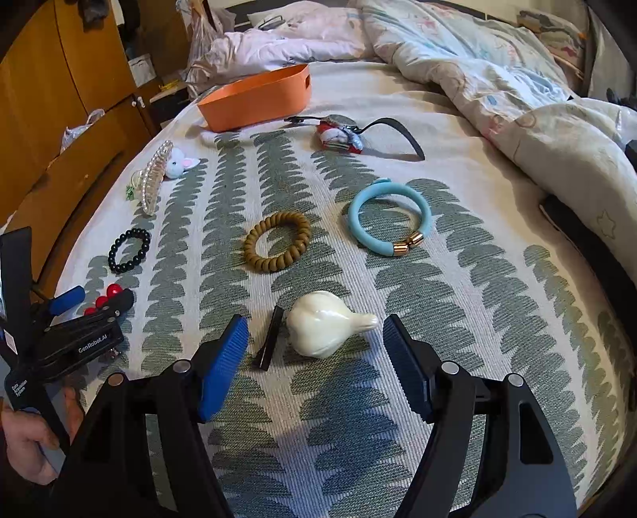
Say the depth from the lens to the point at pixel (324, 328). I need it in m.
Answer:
0.107 m.
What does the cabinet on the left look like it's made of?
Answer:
Brown wood or wood veneer
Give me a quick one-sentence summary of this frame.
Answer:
A black gripper with blue pads is over a bed with a leaf-patterned cover, where hair accessories, an orange container and a white garlic-shaped object are laid out.
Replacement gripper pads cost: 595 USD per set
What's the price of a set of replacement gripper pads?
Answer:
595 USD
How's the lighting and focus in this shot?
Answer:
Lighting is soft and fairly even, and the items on the bed are reasonably sharp.
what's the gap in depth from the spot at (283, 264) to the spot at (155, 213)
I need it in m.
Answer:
0.095 m.
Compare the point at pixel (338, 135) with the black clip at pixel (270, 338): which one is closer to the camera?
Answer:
The black clip.
